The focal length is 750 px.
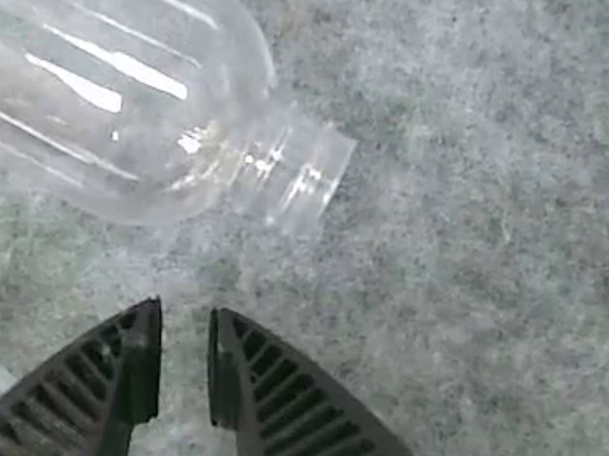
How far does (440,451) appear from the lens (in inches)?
5.58

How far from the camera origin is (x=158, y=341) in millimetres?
125

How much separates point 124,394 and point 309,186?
0.054 metres

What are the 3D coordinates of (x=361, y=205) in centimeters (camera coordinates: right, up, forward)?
(1.1, 0.4, 14.4)

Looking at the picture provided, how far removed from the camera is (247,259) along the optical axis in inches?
5.59

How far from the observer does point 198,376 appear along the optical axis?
0.139 metres

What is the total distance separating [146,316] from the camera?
126 mm

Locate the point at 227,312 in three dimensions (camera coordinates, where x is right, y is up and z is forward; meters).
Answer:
(-0.013, -0.015, 0.131)

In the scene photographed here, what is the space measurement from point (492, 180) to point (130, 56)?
0.073m

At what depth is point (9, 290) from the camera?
0.138 meters

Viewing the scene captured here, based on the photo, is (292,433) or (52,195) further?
(52,195)

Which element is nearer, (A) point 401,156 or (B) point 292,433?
(B) point 292,433

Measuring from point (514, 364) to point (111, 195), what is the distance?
0.266 ft

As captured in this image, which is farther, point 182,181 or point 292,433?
point 182,181

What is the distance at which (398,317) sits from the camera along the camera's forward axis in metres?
0.143

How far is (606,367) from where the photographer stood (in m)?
0.145

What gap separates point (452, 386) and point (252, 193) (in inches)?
2.01

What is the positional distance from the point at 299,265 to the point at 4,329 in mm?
56

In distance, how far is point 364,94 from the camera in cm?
14.6

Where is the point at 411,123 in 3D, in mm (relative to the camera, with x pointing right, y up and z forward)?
(20, 20, 147)

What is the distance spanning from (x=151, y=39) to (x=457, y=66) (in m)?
0.059
